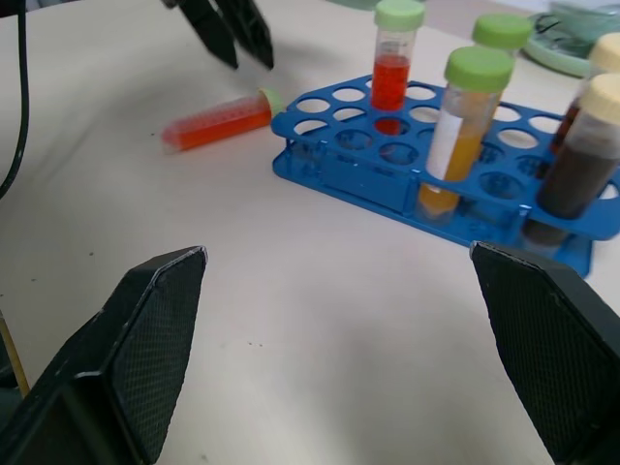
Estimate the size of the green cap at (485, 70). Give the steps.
Real size ≈ 3.3 cm
Edge pixels: (447, 63), (511, 76)
Apparent size = √((511 - 447)² + (76 - 63)²) = 65 px
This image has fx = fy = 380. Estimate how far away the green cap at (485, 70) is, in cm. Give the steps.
Distance = focal length · real size / apparent size = 380 · 3.3 / 65 = 19.3 cm
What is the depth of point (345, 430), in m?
0.176
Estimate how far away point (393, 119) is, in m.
0.300
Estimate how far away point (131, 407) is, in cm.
5.9
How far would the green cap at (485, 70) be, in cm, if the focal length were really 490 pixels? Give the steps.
Distance = focal length · real size / apparent size = 490 · 3.3 / 65 = 24.9 cm
